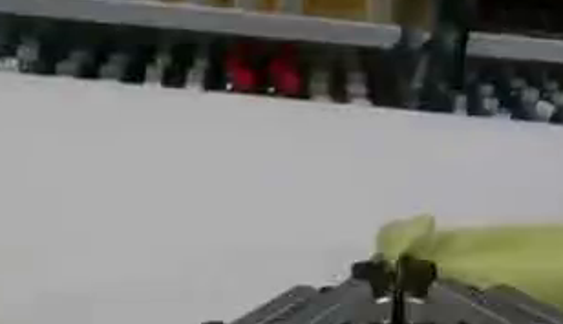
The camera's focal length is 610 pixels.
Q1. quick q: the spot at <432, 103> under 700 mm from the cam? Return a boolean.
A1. false

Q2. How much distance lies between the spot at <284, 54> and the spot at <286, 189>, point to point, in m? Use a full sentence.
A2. The actual distance between the spot at <284, 54> and the spot at <286, 189> is close to 0.784 m.

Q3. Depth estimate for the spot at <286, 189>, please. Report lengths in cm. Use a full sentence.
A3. The camera sees the spot at <286, 189> at a depth of 38.8 cm.

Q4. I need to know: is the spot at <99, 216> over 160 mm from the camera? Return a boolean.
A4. true

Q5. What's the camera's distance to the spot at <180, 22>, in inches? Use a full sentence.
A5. From where the picture was taken, the spot at <180, 22> is about 38.2 in away.

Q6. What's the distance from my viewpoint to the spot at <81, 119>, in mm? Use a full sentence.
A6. In camera coordinates, the spot at <81, 119> has a depth of 446 mm.

